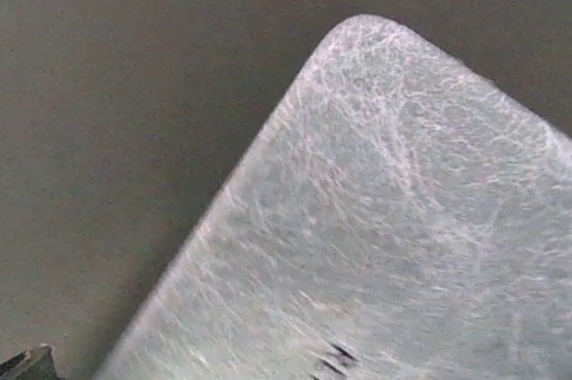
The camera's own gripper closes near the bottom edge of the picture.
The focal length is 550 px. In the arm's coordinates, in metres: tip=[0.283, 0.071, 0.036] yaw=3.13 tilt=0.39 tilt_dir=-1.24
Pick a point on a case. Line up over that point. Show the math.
Case: pixel (397, 297)
Going straight down, the gripper lands at: (323, 376)
Error right in the image ≈ 0.013 m
Error up in the image ≈ 0.016 m
Image right, in the arm's axes = (cos(yaw), sin(yaw)) = (cos(3.13), sin(3.13)) = (-1.000, 0.012)
Image up, in the arm's axes = (-sin(yaw), cos(yaw)) = (-0.012, -1.000)
Move = error right × image right + error up × image up = 0.013 × (-1.000, 0.012) + 0.016 × (-0.012, -1.000) = (-0.013, -0.016) m
Goal = tip + move = (0.283, 0.071) + (-0.013, -0.016) = (0.270, 0.055) m
Distance to move = √((-0.013)² + (-0.016)²) = 0.021 m
Lined up already (within 0.02 m)? 0.021 ≥ 0.02, so no
